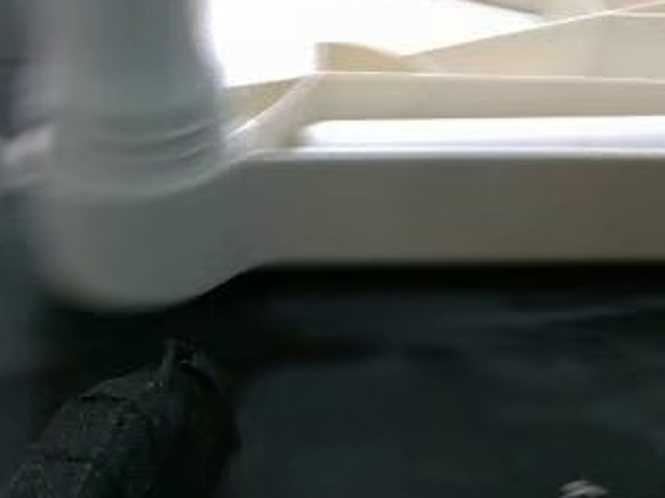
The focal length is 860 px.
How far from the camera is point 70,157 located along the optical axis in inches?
8.18

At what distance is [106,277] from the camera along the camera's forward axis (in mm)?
219

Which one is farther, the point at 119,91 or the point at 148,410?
the point at 119,91

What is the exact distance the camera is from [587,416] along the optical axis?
196 mm

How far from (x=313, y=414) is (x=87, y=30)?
9.6cm

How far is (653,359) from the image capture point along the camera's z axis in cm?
21.1

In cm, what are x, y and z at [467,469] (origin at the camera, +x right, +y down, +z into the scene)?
(2.9, 4.8, 18.3)

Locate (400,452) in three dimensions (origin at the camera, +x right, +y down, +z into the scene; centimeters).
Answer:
(1.5, 4.5, 18.7)

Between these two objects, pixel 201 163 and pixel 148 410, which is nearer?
pixel 148 410

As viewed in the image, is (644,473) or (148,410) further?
(644,473)

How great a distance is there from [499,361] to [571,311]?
0.029 metres

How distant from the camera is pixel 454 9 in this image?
15.97 inches

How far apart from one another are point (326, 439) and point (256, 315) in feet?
0.142

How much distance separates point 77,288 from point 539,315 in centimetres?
11.8

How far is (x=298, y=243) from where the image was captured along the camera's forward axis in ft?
0.762

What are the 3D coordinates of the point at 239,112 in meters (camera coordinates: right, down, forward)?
(-0.022, -0.032, 0.213)

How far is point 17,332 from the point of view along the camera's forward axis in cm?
21.6

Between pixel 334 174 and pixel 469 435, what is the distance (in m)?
0.075

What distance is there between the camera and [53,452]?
76 mm

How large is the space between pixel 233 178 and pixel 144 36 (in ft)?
0.130

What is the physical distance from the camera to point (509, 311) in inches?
8.83
